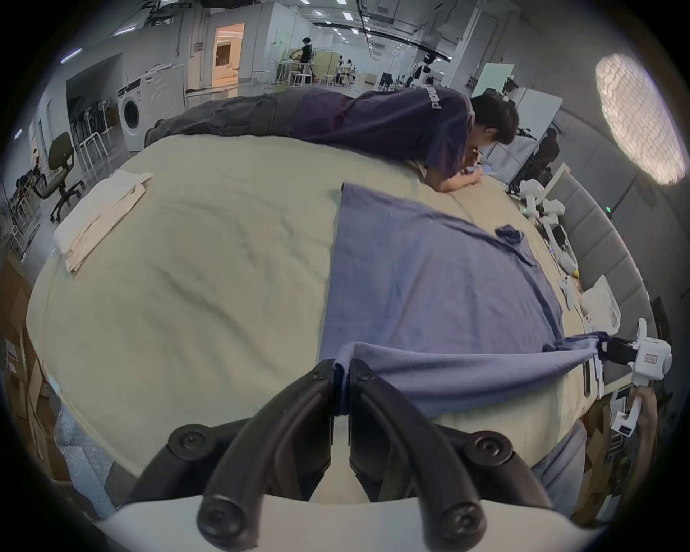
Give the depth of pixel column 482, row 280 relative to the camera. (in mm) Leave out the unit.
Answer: 337
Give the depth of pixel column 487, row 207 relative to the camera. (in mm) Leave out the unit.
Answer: 552
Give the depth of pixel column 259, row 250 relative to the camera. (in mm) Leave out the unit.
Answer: 260
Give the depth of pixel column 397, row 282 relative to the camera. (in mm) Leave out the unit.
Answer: 284
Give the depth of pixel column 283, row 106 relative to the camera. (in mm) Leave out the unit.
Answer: 435
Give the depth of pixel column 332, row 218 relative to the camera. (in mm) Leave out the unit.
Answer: 325
